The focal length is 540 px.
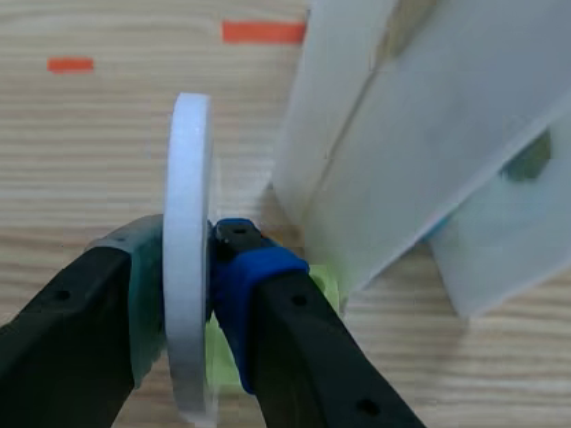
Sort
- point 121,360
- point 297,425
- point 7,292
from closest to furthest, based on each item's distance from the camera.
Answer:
point 297,425, point 121,360, point 7,292

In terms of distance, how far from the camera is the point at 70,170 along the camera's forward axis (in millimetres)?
183

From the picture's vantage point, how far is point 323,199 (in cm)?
15.7

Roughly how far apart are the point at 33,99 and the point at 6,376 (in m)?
0.155

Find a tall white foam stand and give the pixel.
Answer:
(445, 102)

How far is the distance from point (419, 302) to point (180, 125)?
0.119m

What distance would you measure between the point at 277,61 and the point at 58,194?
0.097 meters

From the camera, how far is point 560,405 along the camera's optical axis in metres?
0.176

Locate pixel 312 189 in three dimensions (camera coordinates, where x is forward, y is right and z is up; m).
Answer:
(0.161, 0.008, 0.007)

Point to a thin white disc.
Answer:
(191, 309)

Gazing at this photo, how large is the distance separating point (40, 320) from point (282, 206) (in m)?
0.121

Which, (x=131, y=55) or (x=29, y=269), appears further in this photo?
(x=131, y=55)

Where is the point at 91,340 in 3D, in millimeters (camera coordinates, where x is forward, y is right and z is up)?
(83, -31, -20)

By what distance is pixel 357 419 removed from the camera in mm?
63

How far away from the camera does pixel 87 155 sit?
18.6 cm

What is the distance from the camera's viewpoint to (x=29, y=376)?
0.067 meters

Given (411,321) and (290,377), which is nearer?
(290,377)

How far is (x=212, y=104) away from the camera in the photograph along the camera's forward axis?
201mm

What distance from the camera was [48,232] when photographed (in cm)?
17.4
